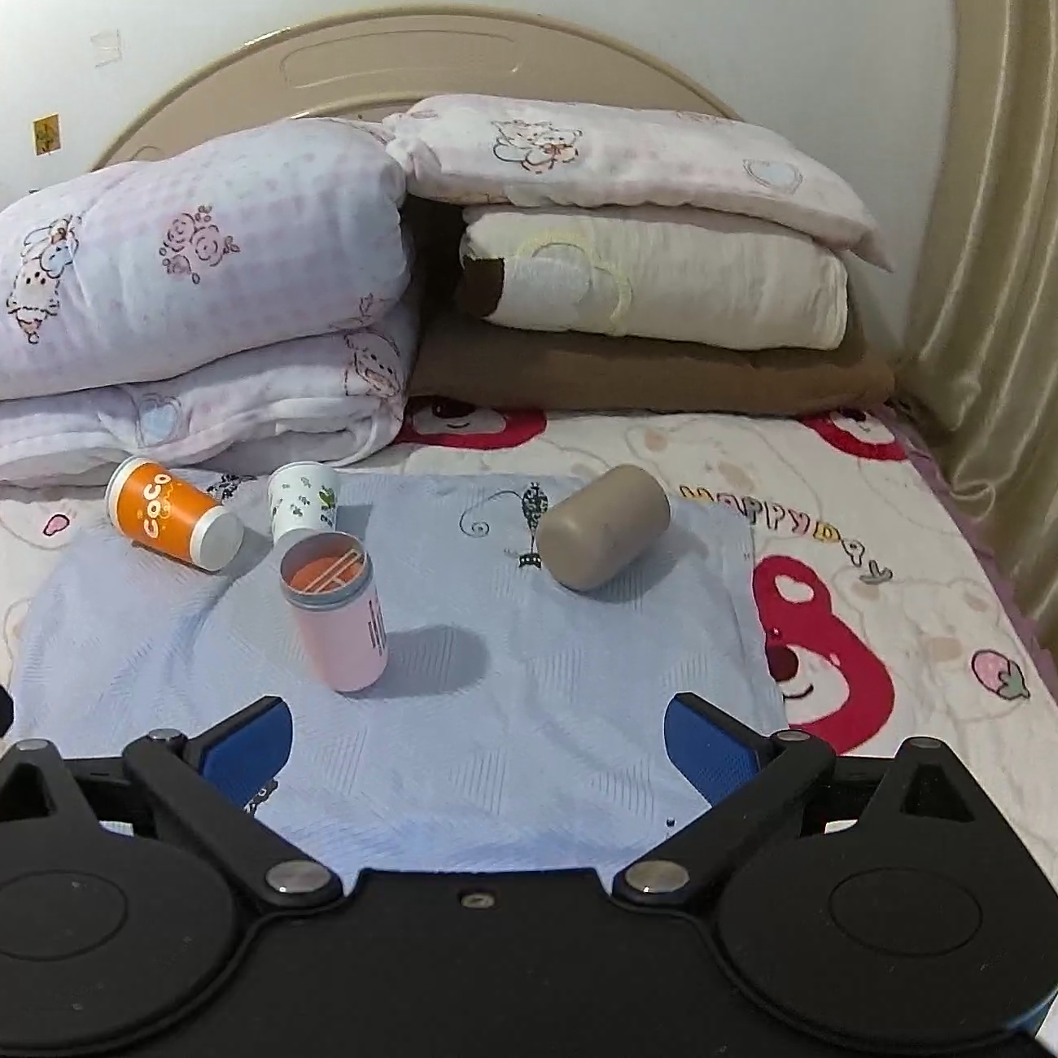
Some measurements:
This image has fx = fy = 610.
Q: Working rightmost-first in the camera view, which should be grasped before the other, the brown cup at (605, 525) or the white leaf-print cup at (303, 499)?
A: The brown cup.
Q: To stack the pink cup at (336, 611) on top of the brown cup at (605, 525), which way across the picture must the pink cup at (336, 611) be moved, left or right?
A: Right.
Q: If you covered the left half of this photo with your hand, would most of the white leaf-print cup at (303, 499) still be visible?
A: No.
